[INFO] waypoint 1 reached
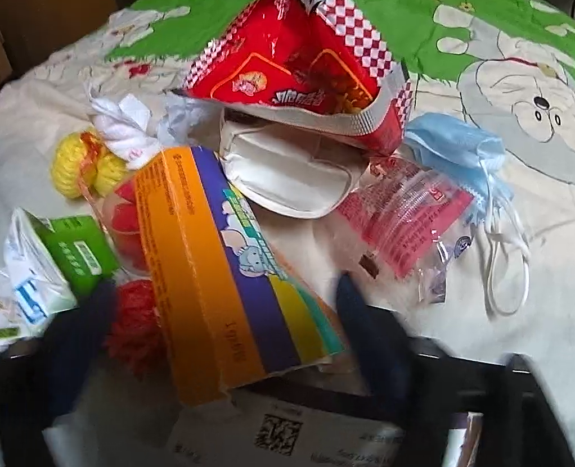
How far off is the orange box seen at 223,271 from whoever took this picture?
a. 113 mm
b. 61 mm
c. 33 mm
a

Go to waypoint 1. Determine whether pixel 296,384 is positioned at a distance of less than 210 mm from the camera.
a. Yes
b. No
a

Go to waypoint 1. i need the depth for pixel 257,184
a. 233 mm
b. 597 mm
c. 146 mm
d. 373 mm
c

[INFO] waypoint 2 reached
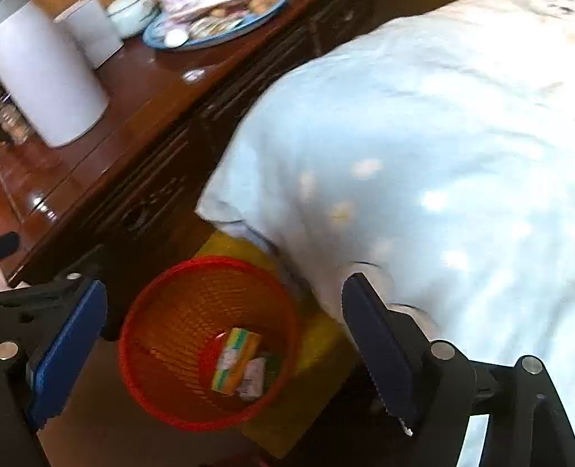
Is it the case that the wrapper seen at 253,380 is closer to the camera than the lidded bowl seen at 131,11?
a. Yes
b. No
a

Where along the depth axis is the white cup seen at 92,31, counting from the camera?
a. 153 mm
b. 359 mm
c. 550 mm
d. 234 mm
c

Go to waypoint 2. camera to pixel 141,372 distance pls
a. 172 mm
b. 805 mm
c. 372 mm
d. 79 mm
c

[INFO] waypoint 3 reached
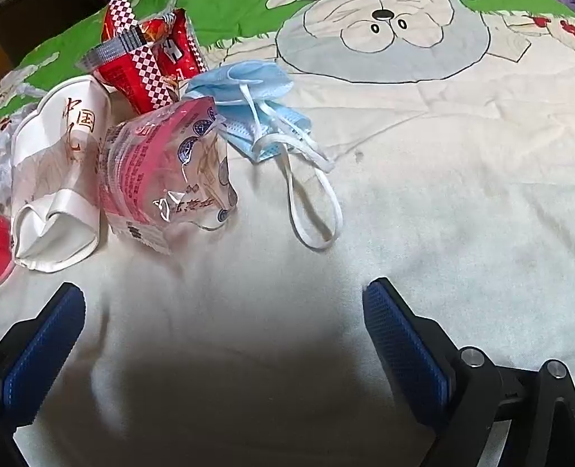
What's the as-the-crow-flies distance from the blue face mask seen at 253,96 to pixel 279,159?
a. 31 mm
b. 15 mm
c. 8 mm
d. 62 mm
a

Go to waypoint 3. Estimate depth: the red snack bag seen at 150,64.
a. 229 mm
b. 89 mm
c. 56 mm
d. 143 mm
d

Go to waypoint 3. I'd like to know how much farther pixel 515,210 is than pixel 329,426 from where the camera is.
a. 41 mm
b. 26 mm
b

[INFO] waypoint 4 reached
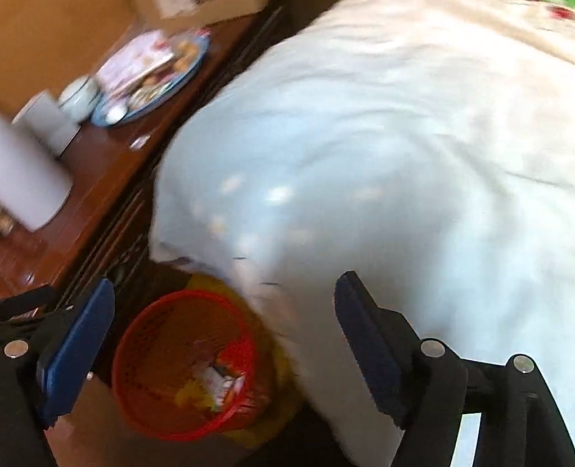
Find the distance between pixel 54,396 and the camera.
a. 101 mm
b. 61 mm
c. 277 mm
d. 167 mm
b

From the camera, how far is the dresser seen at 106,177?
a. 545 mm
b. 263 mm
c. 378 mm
a

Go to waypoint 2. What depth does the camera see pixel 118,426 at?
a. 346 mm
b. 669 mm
b

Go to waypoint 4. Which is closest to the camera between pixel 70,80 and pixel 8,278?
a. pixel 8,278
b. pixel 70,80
a

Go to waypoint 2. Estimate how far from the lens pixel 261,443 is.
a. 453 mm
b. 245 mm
a

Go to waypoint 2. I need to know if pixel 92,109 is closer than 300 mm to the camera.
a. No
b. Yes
a

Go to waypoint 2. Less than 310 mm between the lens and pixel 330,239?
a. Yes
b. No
a

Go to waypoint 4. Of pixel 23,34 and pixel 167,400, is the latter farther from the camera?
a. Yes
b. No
b

